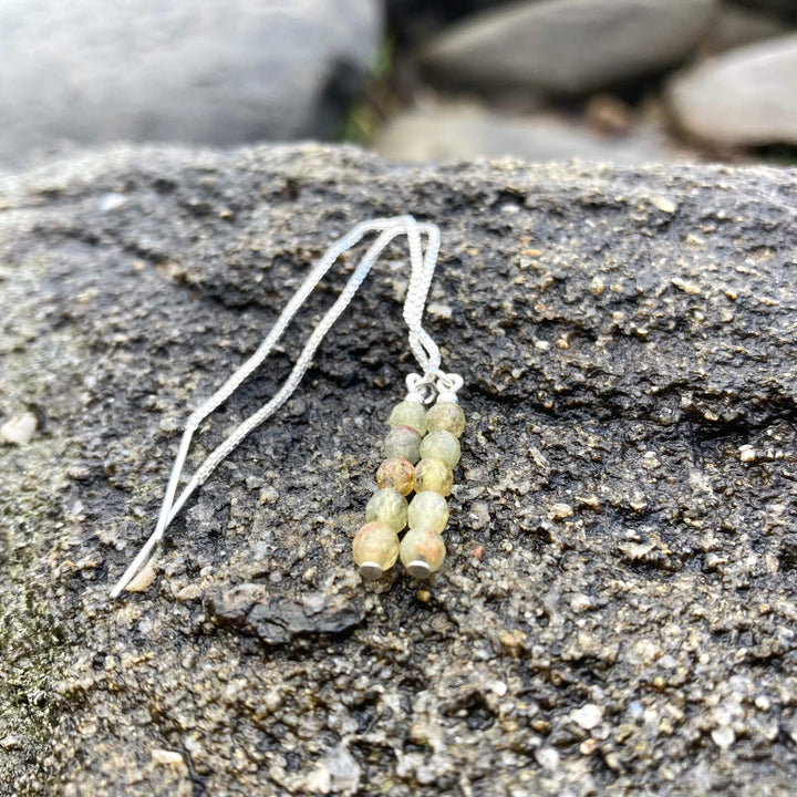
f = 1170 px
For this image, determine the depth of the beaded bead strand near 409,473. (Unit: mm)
111 millimetres.
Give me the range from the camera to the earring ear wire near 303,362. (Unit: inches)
4.7 inches.
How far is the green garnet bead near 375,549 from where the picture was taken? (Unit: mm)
103 millimetres.
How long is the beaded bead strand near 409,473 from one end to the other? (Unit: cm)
1.9 centimetres.
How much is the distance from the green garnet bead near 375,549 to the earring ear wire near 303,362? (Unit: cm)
2.5 centimetres.
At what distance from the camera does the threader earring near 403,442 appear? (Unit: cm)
11.4 centimetres.
